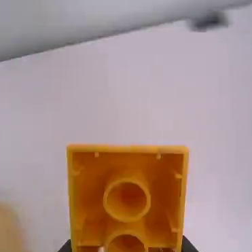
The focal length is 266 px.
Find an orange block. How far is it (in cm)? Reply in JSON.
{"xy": [128, 227], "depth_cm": 7.6}
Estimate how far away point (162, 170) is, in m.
0.075
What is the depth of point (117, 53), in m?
0.398
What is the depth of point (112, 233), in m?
0.076
